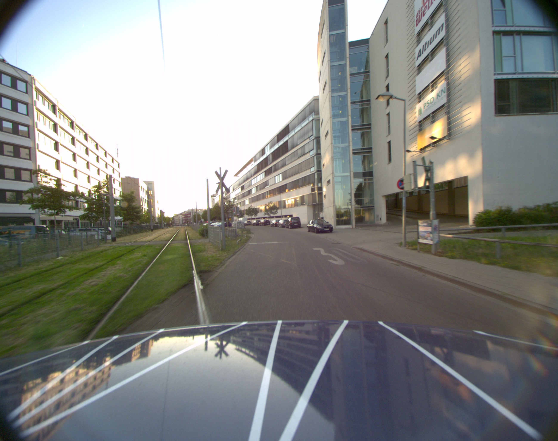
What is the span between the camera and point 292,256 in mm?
9180

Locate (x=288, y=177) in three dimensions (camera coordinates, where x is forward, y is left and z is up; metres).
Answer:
(46.36, -2.01, 10.58)

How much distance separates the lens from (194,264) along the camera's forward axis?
304 inches

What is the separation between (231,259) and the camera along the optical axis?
27.7 feet

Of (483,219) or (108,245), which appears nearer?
(483,219)

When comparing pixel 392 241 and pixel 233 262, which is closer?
pixel 233 262

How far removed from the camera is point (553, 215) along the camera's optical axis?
33.8 ft

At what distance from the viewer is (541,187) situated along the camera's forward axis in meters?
12.1

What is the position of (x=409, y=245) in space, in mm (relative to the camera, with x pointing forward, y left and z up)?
(9176, -6059, -1064)

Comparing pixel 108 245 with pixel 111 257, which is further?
pixel 108 245

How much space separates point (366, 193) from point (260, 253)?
23.5 meters

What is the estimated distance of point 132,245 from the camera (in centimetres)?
1601

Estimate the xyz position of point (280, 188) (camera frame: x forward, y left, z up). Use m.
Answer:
(50.81, -0.07, 8.72)

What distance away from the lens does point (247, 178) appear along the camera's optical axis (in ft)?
251

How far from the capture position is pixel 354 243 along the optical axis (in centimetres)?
1271

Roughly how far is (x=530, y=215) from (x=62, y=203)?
31.3m

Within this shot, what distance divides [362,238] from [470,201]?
711 cm

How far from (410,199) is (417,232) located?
101 ft

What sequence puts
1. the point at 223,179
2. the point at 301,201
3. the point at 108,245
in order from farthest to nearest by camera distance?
the point at 301,201 → the point at 108,245 → the point at 223,179

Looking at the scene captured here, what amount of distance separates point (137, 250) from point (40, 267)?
16.4 ft

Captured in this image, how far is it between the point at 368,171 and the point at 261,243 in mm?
20888

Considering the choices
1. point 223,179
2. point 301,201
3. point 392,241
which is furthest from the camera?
point 301,201

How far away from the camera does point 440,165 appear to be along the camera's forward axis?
1511 centimetres
